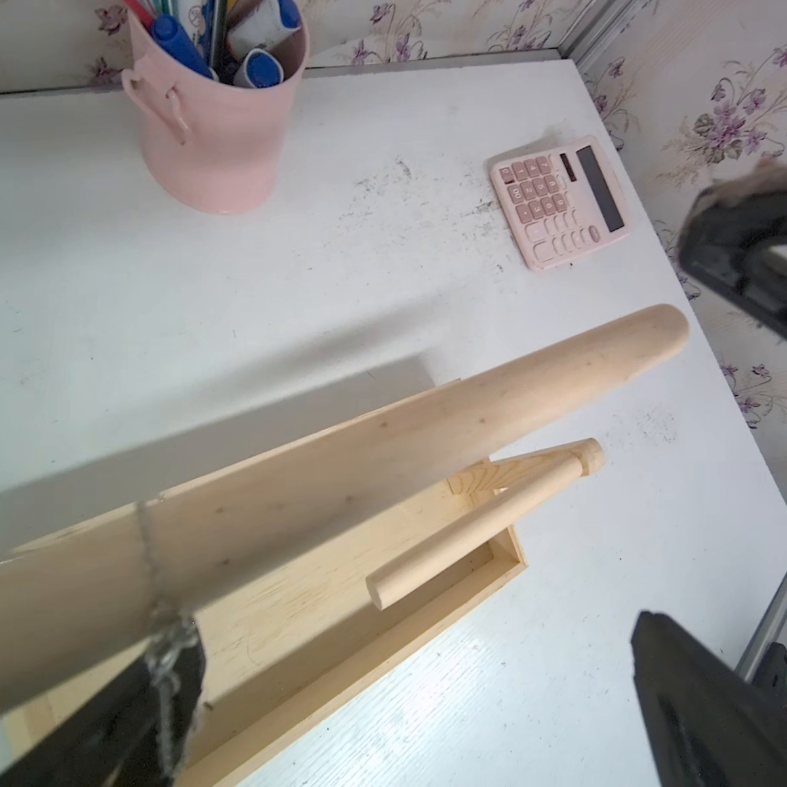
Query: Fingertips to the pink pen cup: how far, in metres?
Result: 0.28
